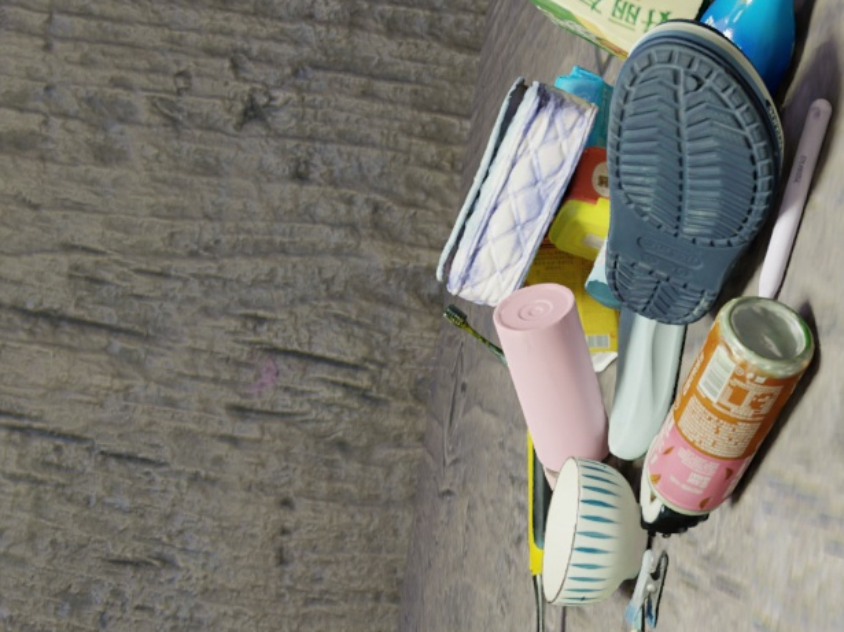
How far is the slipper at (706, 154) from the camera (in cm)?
79.1
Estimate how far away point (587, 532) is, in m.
0.952
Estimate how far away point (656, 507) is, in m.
0.851
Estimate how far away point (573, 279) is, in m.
1.119
